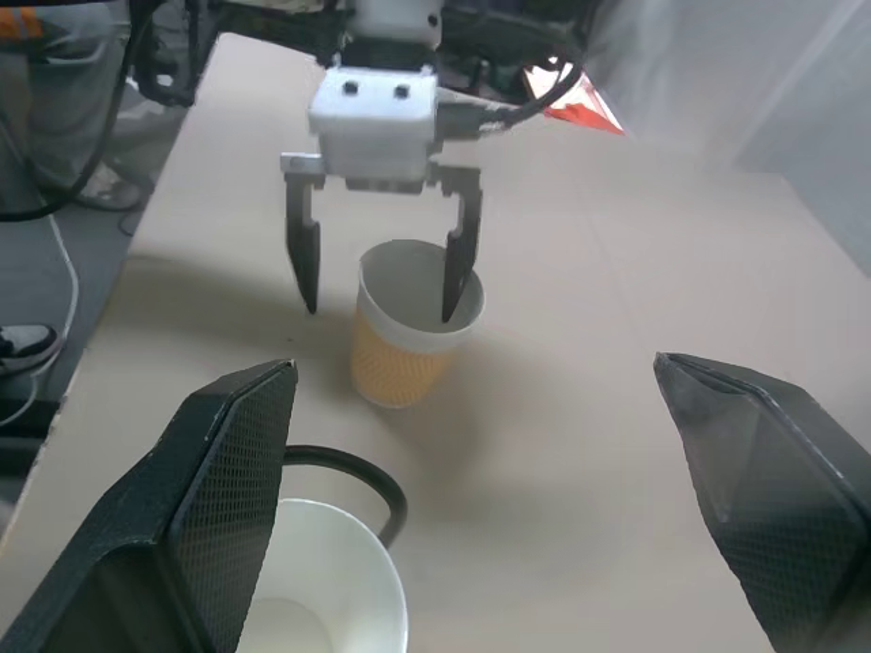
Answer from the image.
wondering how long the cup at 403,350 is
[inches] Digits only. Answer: 3.9
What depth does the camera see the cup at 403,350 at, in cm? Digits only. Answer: 28.8
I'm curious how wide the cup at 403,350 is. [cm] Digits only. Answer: 6.3
